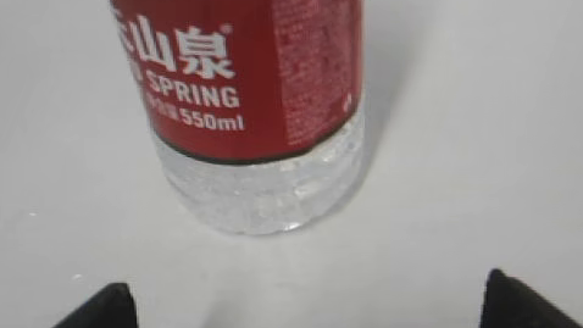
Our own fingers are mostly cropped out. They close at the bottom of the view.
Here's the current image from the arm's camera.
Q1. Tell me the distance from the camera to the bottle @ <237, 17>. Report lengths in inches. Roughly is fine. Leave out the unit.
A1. 5

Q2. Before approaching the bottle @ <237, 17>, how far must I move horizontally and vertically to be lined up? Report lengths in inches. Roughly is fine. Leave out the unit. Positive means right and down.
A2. -1, -2

